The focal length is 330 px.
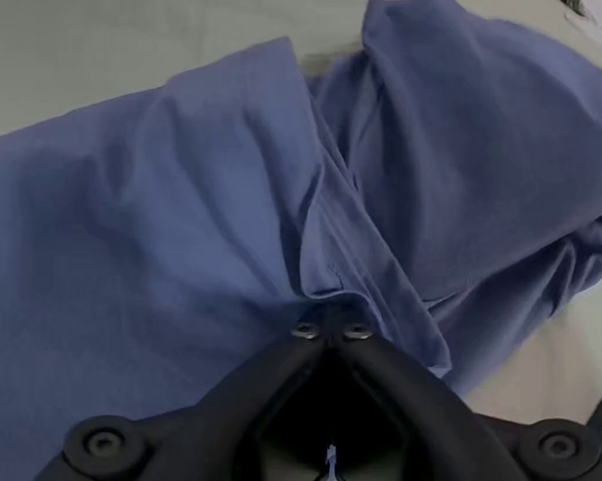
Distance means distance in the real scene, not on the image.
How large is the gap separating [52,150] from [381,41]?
16.4cm

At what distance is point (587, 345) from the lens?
0.444ft

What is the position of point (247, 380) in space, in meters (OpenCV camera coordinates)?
(-0.013, 0.034, 0.077)

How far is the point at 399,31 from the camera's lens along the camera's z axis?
13.8 cm

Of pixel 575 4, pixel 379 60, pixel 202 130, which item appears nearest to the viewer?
pixel 202 130

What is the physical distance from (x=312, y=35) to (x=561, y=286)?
0.21m

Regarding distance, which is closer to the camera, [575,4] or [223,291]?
[223,291]

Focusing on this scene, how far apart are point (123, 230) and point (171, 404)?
68mm

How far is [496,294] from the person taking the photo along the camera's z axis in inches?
5.21

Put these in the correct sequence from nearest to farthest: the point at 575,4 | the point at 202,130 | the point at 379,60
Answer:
the point at 202,130, the point at 379,60, the point at 575,4

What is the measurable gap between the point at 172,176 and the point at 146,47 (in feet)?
0.37

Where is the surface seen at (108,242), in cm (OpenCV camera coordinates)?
(-7.7, 0.4, 12.1)

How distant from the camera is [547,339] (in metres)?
0.14

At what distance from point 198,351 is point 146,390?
0.03m

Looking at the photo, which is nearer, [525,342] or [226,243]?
[226,243]

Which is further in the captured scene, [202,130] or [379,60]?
[379,60]

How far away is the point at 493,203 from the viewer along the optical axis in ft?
0.41

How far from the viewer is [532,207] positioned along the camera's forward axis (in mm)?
123

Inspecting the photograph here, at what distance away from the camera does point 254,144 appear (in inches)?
4.45

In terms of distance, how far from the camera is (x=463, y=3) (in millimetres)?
239

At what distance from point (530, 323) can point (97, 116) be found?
0.22 metres

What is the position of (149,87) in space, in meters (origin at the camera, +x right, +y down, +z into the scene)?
(-0.083, -0.076, 0.152)

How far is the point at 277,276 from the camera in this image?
4.57 inches
